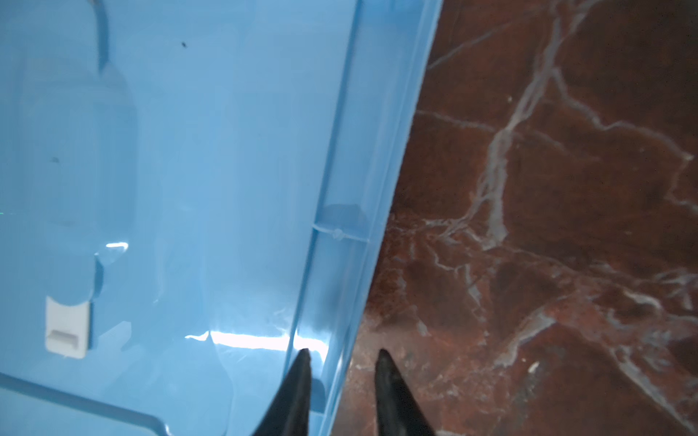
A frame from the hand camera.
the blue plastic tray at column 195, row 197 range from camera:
9.6 centimetres
